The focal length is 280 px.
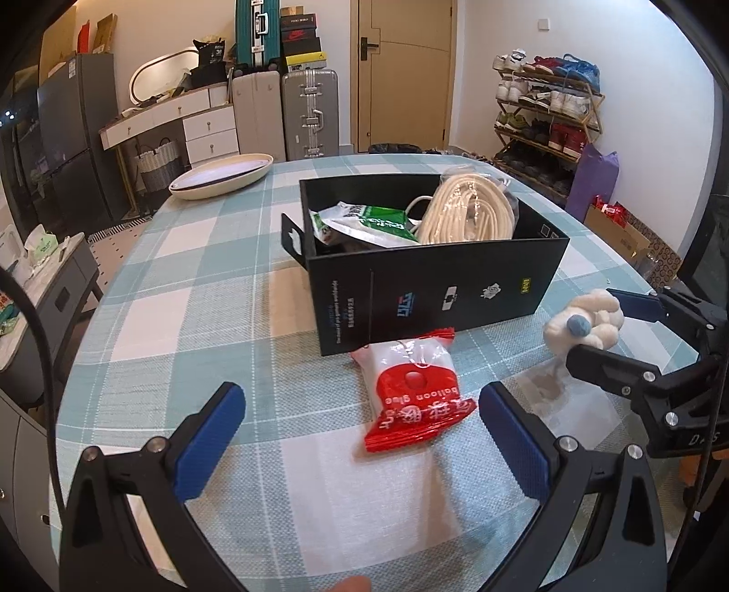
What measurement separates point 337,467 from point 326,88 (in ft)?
6.079

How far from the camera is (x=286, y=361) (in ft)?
0.562

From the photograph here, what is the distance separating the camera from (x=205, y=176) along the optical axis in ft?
1.434

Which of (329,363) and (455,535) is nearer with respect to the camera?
(455,535)

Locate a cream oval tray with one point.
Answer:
[221,176]

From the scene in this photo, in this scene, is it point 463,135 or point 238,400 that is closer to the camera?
point 238,400

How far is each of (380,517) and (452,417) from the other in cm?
6.2

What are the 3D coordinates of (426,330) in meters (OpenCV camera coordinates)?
(0.041, 0.018, 0.180)

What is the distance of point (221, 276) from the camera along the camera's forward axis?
0.769 feet

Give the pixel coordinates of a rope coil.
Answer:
(469,214)

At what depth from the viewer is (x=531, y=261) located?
0.159 meters

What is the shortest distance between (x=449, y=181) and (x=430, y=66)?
252.2cm

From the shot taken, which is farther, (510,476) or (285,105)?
(285,105)

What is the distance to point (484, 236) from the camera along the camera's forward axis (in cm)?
17.2

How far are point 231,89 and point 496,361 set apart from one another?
1.881m

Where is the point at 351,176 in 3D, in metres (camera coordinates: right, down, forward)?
(-0.010, -0.103, 0.213)

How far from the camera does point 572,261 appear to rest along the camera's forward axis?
271 mm

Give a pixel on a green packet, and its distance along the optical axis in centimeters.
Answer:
(365, 223), 16.3 centimeters

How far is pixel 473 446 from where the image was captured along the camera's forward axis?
0.428 feet

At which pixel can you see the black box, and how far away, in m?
(438, 292), 0.157 m

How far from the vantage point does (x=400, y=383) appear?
0.136m
